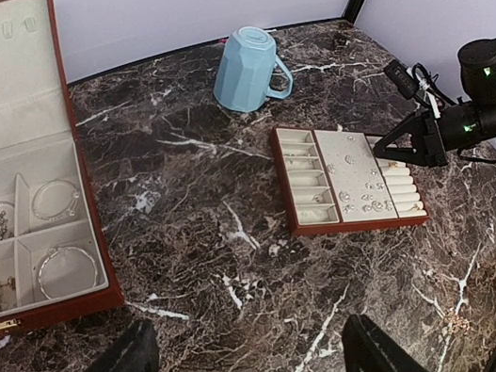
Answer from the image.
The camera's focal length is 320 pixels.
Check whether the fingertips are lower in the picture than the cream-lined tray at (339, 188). yes
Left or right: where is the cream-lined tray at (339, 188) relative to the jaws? right
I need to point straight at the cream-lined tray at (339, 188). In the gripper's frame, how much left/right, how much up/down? right: 11.7 cm and down: 10.5 cm
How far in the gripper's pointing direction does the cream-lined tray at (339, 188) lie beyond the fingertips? 29.3 cm
